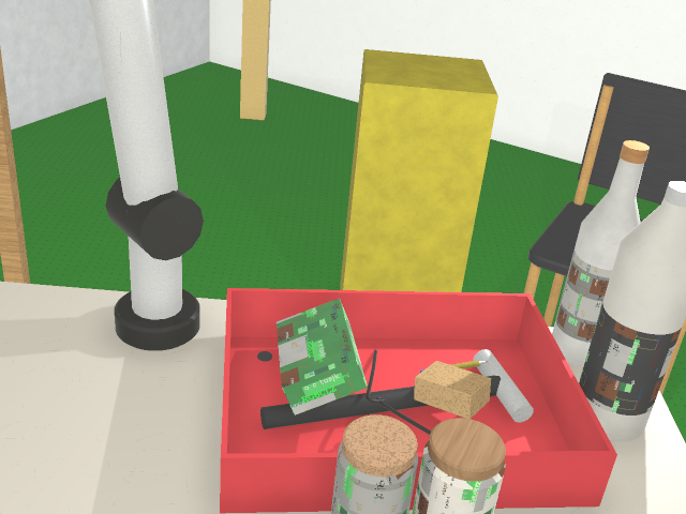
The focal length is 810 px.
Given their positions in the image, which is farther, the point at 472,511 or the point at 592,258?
the point at 592,258

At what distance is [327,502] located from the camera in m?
0.822

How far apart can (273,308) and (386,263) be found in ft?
4.361

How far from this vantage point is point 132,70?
854mm

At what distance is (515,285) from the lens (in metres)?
2.867

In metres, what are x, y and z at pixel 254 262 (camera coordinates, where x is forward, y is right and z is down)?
(2.845, -0.309, 0.021)

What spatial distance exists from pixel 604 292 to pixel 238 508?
20.56 inches

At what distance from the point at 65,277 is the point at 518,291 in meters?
1.526

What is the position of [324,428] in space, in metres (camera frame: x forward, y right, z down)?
(0.929, -0.021, 0.196)

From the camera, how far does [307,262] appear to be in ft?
9.436

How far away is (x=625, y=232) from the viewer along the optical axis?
0.986m

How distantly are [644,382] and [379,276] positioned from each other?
148.8 cm

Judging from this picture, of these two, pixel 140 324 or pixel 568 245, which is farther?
pixel 568 245

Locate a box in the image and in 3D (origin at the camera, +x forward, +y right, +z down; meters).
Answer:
(318, 357), at (0.915, -0.027, 0.113)

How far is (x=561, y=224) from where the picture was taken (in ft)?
7.480

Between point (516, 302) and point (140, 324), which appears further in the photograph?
point (516, 302)

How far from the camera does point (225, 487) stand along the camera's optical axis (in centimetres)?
79.7

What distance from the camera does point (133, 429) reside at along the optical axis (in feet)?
2.971

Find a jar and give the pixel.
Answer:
[460, 469]
